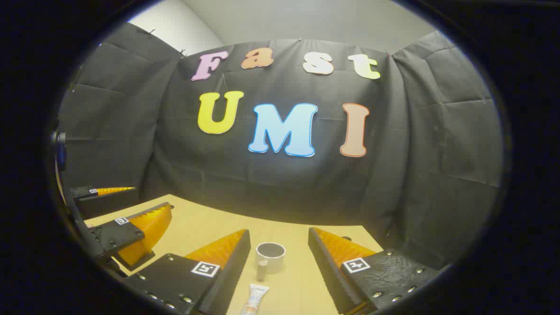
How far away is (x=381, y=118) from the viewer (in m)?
0.684

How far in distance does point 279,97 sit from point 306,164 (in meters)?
0.439

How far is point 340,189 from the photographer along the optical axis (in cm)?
71.8

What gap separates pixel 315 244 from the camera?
0.379 feet

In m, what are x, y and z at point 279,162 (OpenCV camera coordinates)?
(-0.005, 0.031, 0.765)

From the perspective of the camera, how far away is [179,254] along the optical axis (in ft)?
0.937

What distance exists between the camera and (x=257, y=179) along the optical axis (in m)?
0.777

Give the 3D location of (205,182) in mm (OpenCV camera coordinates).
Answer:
(-444, 167, 816)

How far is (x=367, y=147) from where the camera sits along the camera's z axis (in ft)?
2.298

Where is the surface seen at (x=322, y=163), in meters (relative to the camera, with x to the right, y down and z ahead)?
(0.210, 0.033, 0.729)

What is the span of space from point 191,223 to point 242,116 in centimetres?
66.8

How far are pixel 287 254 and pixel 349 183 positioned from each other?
1.627 ft

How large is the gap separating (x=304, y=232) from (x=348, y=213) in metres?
0.306

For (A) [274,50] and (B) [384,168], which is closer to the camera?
(B) [384,168]

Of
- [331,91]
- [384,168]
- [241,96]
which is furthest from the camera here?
[241,96]

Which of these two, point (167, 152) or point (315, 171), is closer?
point (315, 171)

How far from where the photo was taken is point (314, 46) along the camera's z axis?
762 mm

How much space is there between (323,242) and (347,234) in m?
0.572

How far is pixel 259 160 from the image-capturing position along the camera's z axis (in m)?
0.781

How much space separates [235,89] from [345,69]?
2.285 ft

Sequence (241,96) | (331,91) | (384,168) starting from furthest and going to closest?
(241,96) → (331,91) → (384,168)

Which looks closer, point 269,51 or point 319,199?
point 319,199

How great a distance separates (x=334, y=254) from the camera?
0.277 ft
